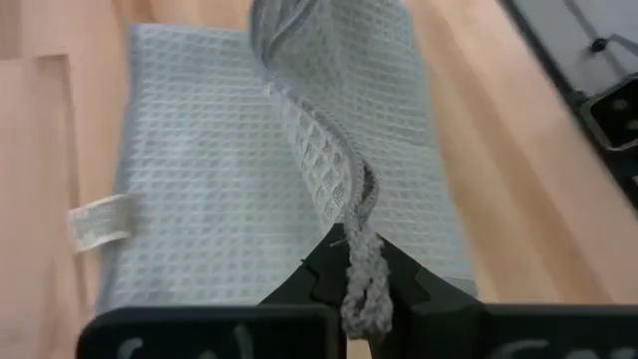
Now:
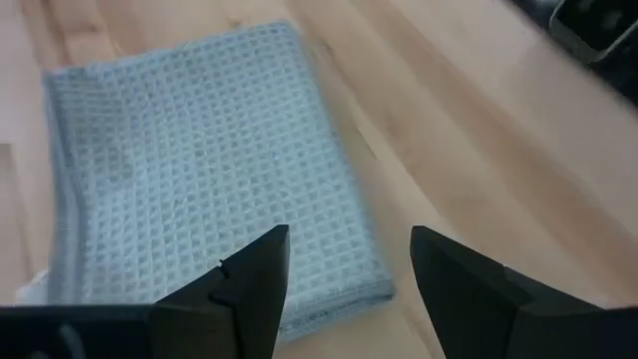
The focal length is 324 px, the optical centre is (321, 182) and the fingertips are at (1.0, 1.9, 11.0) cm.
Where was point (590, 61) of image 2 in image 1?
[606, 149]
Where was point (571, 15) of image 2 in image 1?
[601, 110]
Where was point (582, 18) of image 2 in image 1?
[610, 115]
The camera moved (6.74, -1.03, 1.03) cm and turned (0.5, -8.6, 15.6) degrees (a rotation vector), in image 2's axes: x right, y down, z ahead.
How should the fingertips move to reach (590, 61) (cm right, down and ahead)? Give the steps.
In image 1: (606, 149)
Lens distortion: small
Corrected for the turn = (606, 149) rotated by (-0.5, 8.6, -15.6) degrees = (681, 52)
Shift in x = 681 − 590 = 91 px
Pixels from centre = 681 − 321 = 360 px
Depth = (focal length × move right − pixels from centre × move ahead) ÷ shift = (324 × 6.74 − 360 × 1.03) ÷ 91 = (2183.76 − 370.8) ÷ 91 = 1812.96 ÷ 91 = 19.9 cm
Right of the camera ≈ 16.8 cm
Down from the camera ≈ -7.6 cm
From the fingertips = (right, down, depth) − fingertips = (16.8, -7.6, 19.9) − (1.0, 1.9, 11.0) = (15.8, -9.5, 8.9) cm
Is that point where the fingertips would close? no
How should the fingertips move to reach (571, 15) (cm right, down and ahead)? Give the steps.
In image 1: (601, 110)
Lens distortion: small
Corrected for the turn = (601, 110) rotated by (-0.5, 8.6, -15.6) degrees = (661, 11)
Shift in x = 661 − 571 = 90 px
Pixels from centre = 661 − 321 = 340 px
Depth = (focal length × move right − pixels from centre × move ahead) ÷ shift = (324 × 6.74 − 340 × 1.03) ÷ 90 = (2183.76 − 350.2) ÷ 90 = 1833.56 ÷ 90 = 20.4 cm
Right of the camera ≈ 16.0 cm
Down from the camera ≈ -10.7 cm
From the fingertips = (right, down, depth) − fingertips = (16.0, -10.7, 20.4) − (1.0, 1.9, 11.0) = (15.0, -12.6, 9.4) cm
Is that point where the fingertips would close? no
